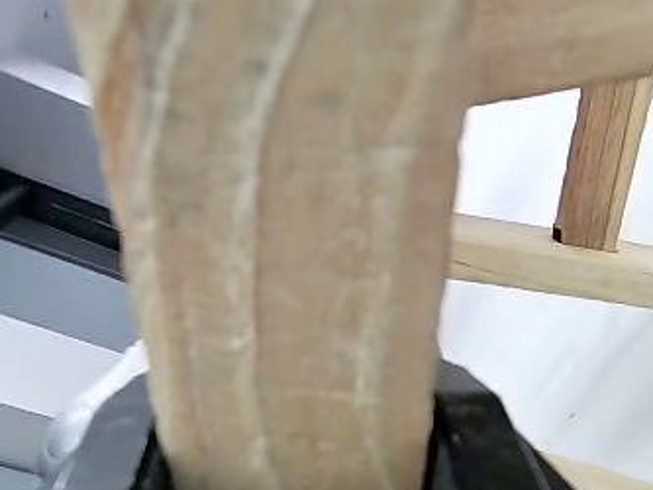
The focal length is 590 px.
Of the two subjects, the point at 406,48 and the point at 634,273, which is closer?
the point at 406,48

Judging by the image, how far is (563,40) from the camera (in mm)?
73

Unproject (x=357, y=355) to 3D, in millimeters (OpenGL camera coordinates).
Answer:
(3, -12, -61)

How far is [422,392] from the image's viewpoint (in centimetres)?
6.1

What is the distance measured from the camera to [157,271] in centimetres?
6.0

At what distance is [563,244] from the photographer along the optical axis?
18.2 centimetres

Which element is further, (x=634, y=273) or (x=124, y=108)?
(x=634, y=273)

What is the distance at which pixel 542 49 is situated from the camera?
0.073 m

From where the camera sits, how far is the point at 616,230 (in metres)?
0.179

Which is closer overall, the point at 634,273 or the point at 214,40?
the point at 214,40

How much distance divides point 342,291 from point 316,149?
0.046 ft

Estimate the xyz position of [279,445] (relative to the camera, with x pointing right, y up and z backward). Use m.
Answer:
(-0.005, -0.022, -0.063)

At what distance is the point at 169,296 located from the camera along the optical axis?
0.199 feet

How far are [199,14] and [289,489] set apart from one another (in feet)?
0.162

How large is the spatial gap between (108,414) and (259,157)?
3.8 centimetres

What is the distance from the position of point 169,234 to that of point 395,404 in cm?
2.9

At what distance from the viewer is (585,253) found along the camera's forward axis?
17.9 centimetres

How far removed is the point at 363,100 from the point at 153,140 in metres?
0.020

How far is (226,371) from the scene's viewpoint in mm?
62

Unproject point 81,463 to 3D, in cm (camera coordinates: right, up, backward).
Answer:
(-2.7, -2.4, -6.3)
